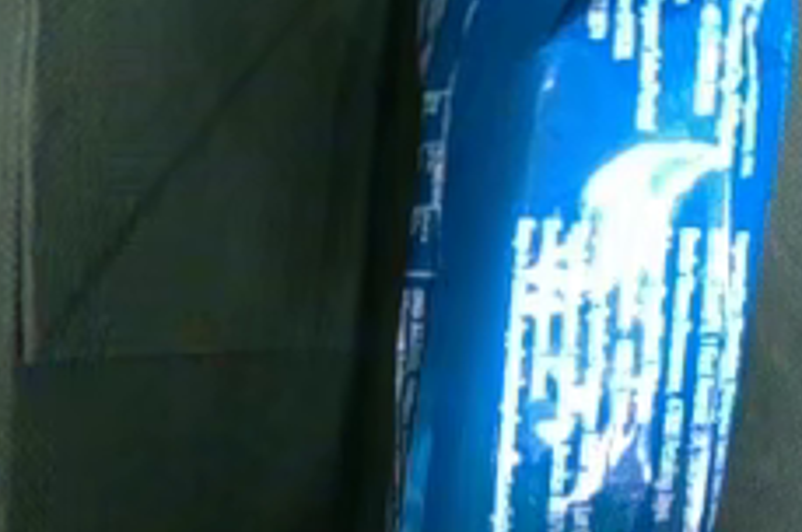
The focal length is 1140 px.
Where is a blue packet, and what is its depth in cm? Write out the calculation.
Position in the image: (604, 33)
Endpoints: (398, 420), (727, 441)
Apparent size = √((727 − 398)² + (441 − 420)²) = 330 px
True size ≈ 4.0 cm
Distance from the camera = focal length × true size / apparent size = 1140 × 4.0 / 330 = 13.8 cm
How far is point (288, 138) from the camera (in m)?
0.16
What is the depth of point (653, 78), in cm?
13.1
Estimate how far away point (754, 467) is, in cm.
15.9
